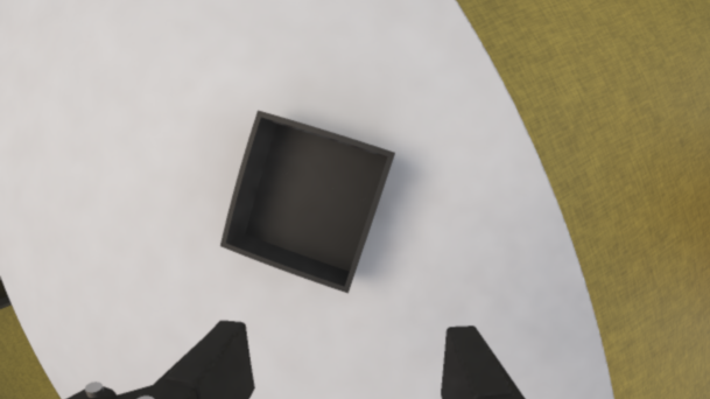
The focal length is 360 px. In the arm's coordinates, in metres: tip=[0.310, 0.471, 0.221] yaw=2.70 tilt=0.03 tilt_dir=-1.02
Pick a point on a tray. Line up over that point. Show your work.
Tray: pixel (306, 200)
Spot straight below the gripper: (370, 251)
Offset right in the picture ≈ -0.047 m
Offset up in the picture ≈ 0.038 m
Picture right, in the arm's axes = (cos(yaw), sin(yaw)) = (cos(2.70), sin(2.70)) = (-0.904, 0.427)
Picture up, in the arm's axes = (-sin(yaw), cos(yaw)) = (-0.427, -0.904)
Move = offset right · picture right + offset up · picture up = -0.047 · (-0.904, 0.427) + 0.038 · (-0.427, -0.904) = (0.026, -0.054) m
Target = tip + move = (0.310, 0.471) + (0.026, -0.054) = (0.336, 0.417) m
Length of the move = √(0.026² + (-0.054)²) = 0.060 m
Lined up to begin with (within 0.02 m)? 0.060 ≥ 0.02, so no
